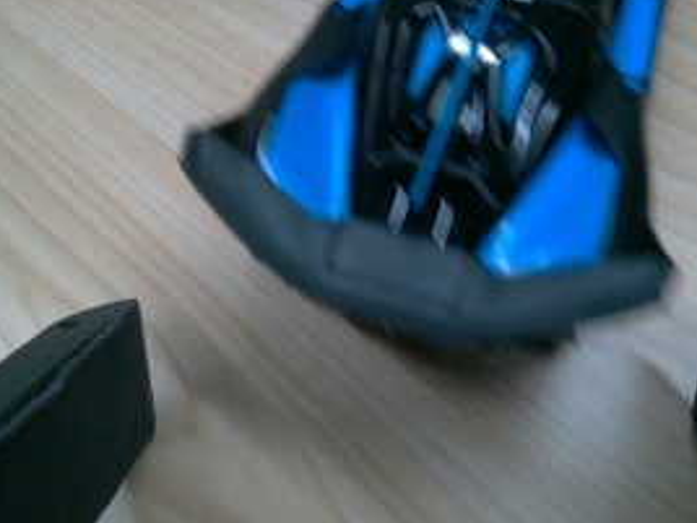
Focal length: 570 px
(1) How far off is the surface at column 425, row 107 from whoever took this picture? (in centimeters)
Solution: Roughly 8 cm from the viewpoint.
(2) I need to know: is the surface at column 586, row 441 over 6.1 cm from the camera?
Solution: Yep.
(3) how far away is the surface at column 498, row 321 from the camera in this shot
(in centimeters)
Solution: 7 cm from the camera.
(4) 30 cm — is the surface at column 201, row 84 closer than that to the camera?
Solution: Yep.
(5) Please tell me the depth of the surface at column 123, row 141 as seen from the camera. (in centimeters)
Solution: 13 cm from the camera.
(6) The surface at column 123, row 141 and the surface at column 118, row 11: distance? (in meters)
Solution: Around 0.04 m, point to point.
